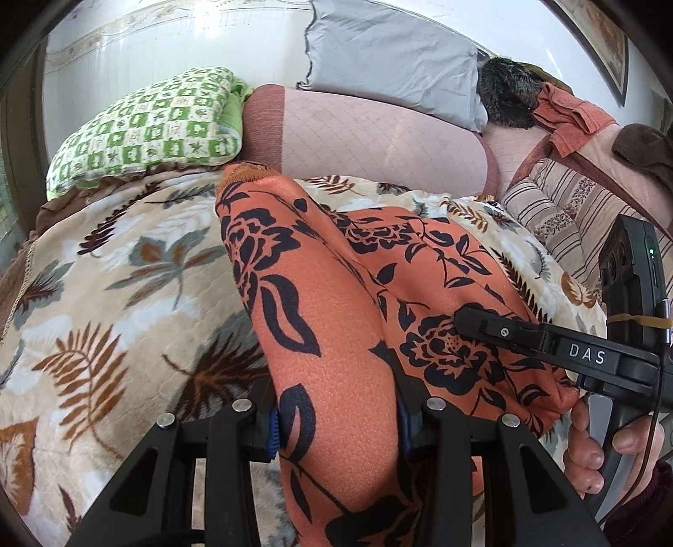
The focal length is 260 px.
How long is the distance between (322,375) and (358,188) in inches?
20.47

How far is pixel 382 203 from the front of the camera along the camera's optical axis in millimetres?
505

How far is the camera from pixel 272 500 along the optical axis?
0.441 feet

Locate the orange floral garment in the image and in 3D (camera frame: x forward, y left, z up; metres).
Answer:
(332, 303), at (0.095, 0.001, -0.005)

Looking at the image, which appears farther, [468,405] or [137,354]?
[137,354]

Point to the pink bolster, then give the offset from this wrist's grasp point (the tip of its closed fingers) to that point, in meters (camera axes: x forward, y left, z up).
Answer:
(379,139), offset (0.422, -0.111, 0.405)

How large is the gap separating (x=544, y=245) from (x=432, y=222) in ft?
2.04

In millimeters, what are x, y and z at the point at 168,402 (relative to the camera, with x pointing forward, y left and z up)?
(173, 143, -98)

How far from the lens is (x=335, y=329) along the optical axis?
0.09 m

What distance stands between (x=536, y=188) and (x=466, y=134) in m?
0.31

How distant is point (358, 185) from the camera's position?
0.54 meters

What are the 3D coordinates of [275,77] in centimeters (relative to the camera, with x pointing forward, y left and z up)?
(58.5, 18.4, 66.2)

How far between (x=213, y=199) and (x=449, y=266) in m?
0.40

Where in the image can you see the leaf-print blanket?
(105, 295)

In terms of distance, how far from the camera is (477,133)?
2.324 ft

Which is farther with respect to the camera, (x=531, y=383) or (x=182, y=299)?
(x=182, y=299)

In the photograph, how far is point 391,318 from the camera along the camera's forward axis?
0.523 ft

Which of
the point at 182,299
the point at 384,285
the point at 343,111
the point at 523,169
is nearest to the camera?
the point at 384,285

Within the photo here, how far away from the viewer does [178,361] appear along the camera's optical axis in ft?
0.67

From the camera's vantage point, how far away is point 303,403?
0.08m
